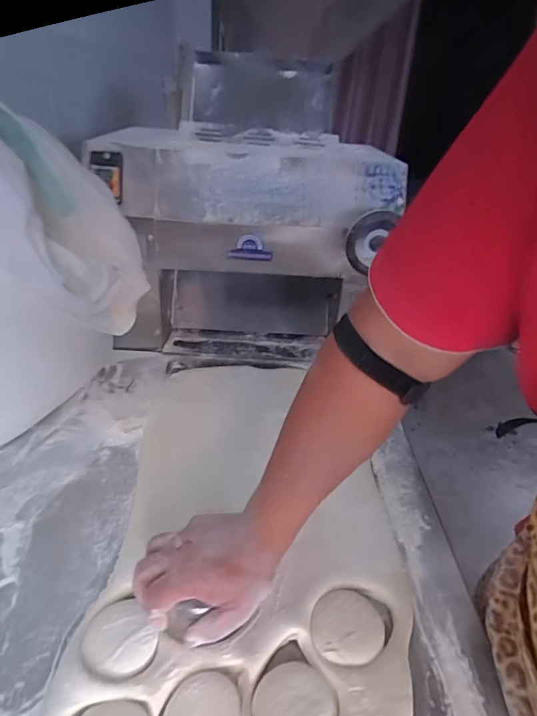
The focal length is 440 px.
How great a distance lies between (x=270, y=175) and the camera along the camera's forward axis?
2.660ft

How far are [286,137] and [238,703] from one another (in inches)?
39.04

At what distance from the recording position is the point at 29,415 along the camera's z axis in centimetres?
69.0

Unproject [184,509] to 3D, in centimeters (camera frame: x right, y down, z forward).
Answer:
(-11.0, 19.7, 57.6)

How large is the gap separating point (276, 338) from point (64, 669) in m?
0.722

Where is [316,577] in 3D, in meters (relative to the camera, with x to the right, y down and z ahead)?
(0.054, 0.249, 0.500)

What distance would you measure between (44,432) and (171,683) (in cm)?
43.6

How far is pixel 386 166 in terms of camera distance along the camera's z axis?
87.3 cm

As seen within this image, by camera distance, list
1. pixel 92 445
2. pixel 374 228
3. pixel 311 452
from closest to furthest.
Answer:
pixel 311 452 < pixel 92 445 < pixel 374 228

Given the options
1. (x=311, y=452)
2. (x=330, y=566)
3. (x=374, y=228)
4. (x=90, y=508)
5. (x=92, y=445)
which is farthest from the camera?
(x=374, y=228)

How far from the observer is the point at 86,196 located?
2.019 ft

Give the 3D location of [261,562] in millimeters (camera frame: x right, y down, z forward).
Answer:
(-7, 194, 420)

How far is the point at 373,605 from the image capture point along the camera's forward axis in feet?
1.618

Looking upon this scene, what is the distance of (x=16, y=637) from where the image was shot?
449mm

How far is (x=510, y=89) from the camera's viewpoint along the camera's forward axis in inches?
10.03

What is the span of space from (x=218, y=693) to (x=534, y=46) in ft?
1.755

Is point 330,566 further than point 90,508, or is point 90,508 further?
point 90,508

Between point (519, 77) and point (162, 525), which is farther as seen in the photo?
point (162, 525)

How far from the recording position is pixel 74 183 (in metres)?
0.605

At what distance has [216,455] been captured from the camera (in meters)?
0.668

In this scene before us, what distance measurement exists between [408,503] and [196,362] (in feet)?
1.576

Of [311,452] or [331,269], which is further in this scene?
[331,269]

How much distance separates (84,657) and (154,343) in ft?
1.990
